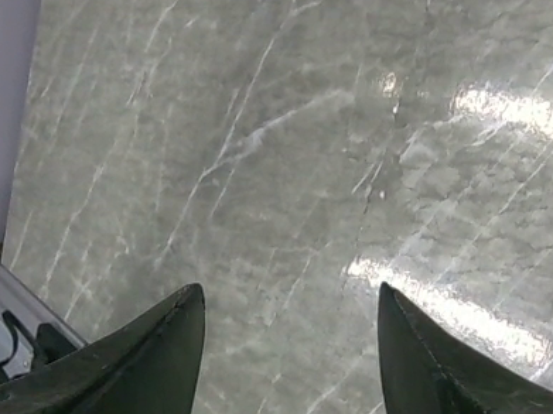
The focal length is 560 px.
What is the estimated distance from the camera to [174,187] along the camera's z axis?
1.628 ft

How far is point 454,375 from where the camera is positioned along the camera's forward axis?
0.083 metres

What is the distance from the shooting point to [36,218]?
66.8 centimetres

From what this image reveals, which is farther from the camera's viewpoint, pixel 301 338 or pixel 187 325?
pixel 301 338

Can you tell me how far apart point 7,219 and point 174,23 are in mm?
373

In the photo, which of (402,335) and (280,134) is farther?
(280,134)

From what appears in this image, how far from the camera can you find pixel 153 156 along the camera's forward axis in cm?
51.8

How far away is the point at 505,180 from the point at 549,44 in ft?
0.247

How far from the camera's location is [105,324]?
56.6 centimetres

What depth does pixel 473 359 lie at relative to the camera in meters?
0.091

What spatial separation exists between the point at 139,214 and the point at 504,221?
0.343 metres

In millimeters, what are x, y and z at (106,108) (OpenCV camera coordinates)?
(-169, -99, 571)

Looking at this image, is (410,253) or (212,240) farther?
(212,240)

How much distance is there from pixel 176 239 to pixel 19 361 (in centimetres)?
31.3

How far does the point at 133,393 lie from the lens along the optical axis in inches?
3.58

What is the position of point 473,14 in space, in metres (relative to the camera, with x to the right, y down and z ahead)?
(0.114, -0.112, 0.320)

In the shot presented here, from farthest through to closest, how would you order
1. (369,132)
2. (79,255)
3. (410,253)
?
(79,255) > (369,132) > (410,253)

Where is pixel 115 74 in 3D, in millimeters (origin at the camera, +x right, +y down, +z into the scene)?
(-158, -130, 562)

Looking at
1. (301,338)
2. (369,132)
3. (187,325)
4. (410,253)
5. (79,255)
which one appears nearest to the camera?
(187,325)

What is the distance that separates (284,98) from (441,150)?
5.23 inches

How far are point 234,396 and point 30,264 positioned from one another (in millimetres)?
358

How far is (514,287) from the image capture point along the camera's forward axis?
0.298m

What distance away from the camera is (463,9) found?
1.063 feet
